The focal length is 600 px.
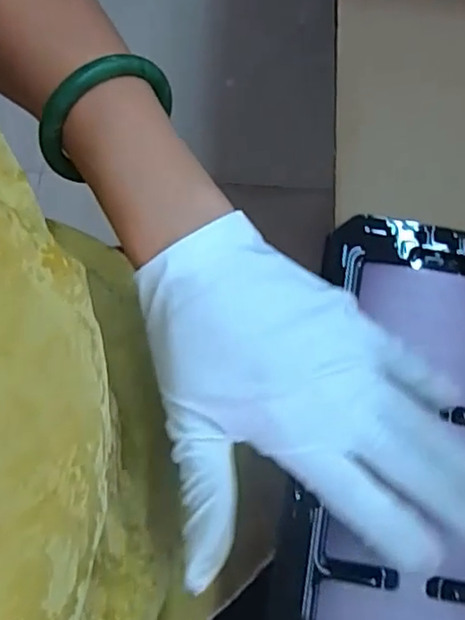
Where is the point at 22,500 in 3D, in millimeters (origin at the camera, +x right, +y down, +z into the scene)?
(-70, 62, 232)

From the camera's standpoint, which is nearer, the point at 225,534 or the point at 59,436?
the point at 59,436

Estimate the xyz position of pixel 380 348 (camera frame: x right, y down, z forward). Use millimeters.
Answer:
(75, 17, 299)

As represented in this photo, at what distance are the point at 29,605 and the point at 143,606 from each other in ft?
0.40

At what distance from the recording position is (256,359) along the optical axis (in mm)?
278

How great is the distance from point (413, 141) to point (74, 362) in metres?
0.30

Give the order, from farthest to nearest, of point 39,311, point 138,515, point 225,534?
1. point 138,515
2. point 225,534
3. point 39,311

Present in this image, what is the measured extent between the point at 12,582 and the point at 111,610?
111 millimetres

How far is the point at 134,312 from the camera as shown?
0.44m

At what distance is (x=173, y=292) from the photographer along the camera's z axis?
11.24 inches

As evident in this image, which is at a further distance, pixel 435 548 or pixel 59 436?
pixel 435 548

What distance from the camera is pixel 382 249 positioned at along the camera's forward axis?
1.135 ft

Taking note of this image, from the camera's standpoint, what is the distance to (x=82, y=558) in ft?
0.84

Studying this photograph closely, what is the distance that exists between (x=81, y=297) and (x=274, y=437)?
104 millimetres

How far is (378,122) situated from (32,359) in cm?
29.8

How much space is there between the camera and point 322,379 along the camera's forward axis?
0.906ft

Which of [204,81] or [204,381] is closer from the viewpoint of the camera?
[204,381]

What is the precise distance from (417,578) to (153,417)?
0.19 meters

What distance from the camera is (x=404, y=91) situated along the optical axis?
0.41m

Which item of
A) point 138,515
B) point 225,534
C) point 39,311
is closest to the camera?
point 39,311

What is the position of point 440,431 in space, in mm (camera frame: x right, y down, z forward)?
(105, 58, 303)

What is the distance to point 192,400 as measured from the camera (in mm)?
286

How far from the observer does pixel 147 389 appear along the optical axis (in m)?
0.42
